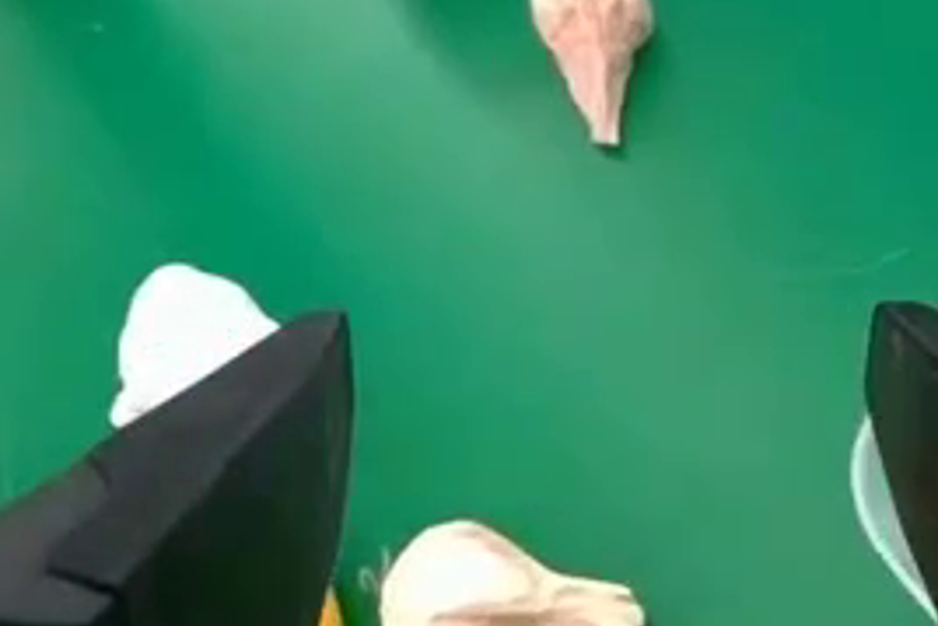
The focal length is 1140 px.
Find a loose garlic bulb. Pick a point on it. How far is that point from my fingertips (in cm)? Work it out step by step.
Where the fingertips would meet: at (596, 362), depth ≈ 10.9 cm
Loose garlic bulb: at (593, 29), depth ≈ 38.9 cm
Ahead = object depth − fingertip depth = 38.9 − 10.9 = 28.0 cm
Right of the fingertips ≈ 2.6 cm
Down from the fingertips ≈ -6.6 cm
Straight-line distance = √(ahead² + right² + down²) = √(28.0² + 2.6² + (-6.6)²) = 28.9 cm
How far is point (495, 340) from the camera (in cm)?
36.5
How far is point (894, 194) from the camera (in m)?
0.340
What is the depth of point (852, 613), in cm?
27.7
